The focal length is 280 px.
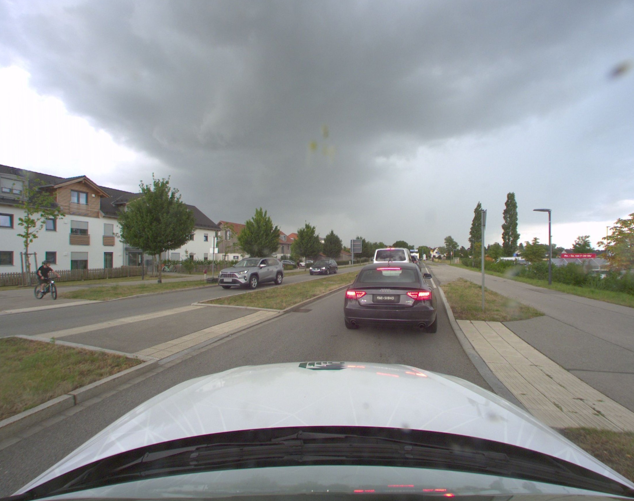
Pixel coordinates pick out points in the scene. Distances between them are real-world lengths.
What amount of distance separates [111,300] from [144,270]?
770 inches

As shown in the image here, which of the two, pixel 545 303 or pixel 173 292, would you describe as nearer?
pixel 545 303

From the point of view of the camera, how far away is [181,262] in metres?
32.7

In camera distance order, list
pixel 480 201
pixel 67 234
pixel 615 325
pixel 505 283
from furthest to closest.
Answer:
pixel 480 201 → pixel 67 234 → pixel 505 283 → pixel 615 325

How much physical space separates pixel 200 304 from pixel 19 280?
1996cm

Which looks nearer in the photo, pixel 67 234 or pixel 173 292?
pixel 173 292

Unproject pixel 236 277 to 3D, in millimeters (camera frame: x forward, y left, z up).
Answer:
(13731, 3957, -1337)

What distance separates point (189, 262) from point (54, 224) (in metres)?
11.6

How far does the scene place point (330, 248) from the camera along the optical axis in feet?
166

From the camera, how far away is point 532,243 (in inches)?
1227

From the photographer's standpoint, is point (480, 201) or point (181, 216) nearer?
point (181, 216)

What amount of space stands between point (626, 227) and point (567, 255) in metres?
15.8

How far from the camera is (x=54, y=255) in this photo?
81.4ft

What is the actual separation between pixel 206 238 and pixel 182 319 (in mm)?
39545

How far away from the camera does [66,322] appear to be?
279 inches

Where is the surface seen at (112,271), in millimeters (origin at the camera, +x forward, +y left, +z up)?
(25403, 18494, -1859)

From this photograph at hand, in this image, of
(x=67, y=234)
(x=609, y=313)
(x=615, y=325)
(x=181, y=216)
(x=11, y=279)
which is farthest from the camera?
(x=67, y=234)

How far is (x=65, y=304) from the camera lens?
33.2 ft

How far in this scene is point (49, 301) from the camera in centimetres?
1121

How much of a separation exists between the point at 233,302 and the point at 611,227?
928 inches

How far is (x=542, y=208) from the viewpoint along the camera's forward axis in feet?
47.8

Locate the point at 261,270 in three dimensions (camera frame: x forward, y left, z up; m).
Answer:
(15.04, 3.00, -1.07)

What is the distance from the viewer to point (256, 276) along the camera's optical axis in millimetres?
14318
